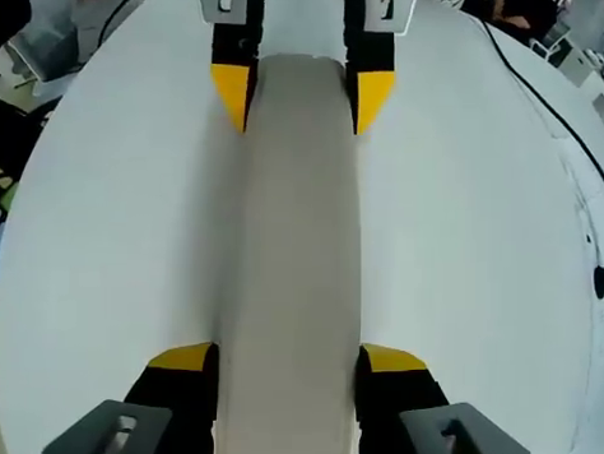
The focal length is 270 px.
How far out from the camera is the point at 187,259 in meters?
0.133

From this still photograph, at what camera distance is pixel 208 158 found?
6.13 inches

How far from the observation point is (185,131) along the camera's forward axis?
0.532 feet

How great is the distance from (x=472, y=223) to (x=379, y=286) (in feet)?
0.275

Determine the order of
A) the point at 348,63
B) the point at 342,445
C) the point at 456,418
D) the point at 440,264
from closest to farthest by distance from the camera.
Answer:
1. the point at 456,418
2. the point at 342,445
3. the point at 348,63
4. the point at 440,264

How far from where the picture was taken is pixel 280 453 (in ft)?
0.232

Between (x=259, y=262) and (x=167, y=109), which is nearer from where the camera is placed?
(x=259, y=262)

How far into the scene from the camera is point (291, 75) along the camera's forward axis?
0.145 metres

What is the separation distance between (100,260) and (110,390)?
0.078 metres

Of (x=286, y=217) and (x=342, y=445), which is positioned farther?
(x=286, y=217)

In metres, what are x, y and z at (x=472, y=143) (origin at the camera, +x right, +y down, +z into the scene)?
(0.143, -0.069, 0.185)

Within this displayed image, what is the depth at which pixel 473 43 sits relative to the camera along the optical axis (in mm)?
271

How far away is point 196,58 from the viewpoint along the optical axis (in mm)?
193

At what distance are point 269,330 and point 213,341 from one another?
0.154 feet

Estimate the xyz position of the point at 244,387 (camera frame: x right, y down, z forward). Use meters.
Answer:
(-0.020, 0.057, 0.082)

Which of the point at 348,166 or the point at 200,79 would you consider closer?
the point at 348,166

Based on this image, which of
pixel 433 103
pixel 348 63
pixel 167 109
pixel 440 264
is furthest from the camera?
pixel 433 103

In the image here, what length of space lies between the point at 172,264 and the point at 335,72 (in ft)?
0.493

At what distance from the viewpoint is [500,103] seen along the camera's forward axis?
0.715 feet

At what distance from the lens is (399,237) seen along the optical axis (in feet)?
0.488

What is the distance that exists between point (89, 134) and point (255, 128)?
151 mm

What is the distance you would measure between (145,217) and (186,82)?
11.9cm

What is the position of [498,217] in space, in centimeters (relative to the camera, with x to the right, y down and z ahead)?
(14.7, -0.7, 16.2)
